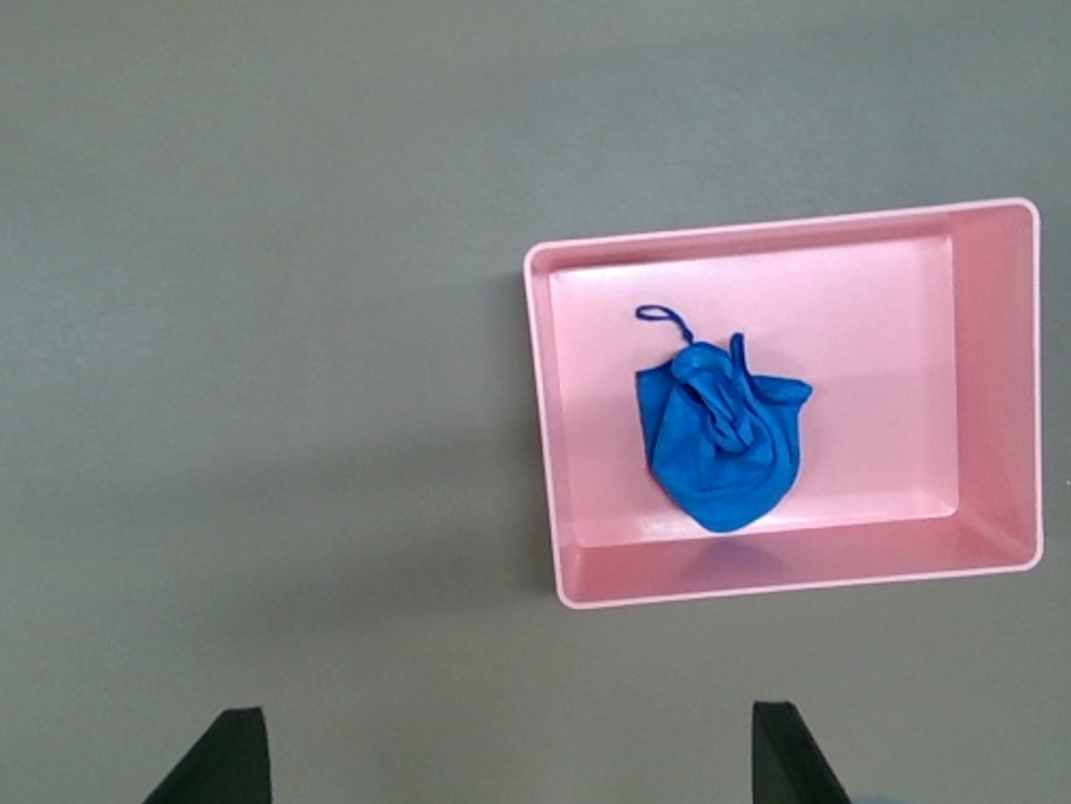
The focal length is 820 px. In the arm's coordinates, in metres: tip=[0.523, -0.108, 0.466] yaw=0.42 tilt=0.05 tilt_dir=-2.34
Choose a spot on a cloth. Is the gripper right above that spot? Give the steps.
Cloth: at (726, 440)
Where the gripper would land: (572, 417)
Gap right in the image ≈ 0.110 m
Gap up in the image ≈ -0.012 m
Image right, in the arm's axes = (cos(yaw), sin(yaw)) = (cos(0.42), sin(0.42)) = (0.913, 0.408)
Image up, in the arm's axes = (-sin(yaw), cos(yaw)) = (-0.408, 0.913)
Move = gap right × image right + gap up × image up = 0.110 × (0.913, 0.408) + (-0.012) × (-0.408, 0.913) = (0.105, 0.034) m
New position = tip + move = (0.523, -0.108) + (0.105, 0.034) = (0.628, -0.074) m
Length of the move = √(0.105² + 0.034²) = 0.110 m
Lined up (within 0.02 m)? 0.110 ≥ 0.02, so no
